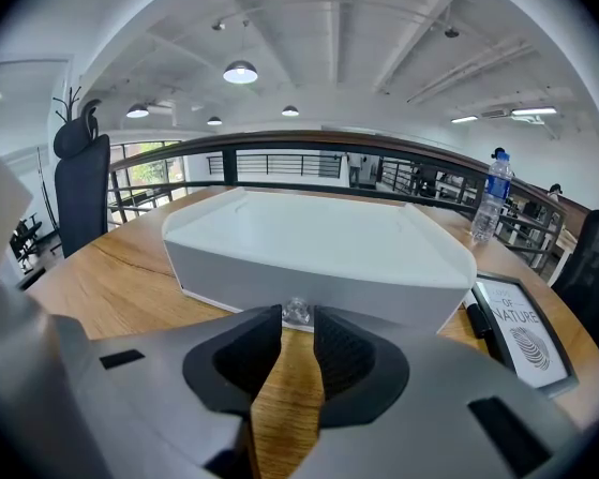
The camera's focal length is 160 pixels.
**Of point (404, 171) and point (222, 224), which has the smaller depth?**
point (222, 224)

**Who's closer to the camera, the dark railing near (278, 153) or point (194, 184)?**
point (194, 184)

**Camera-wise, point (371, 109) or point (343, 287), which is closer?**
point (343, 287)

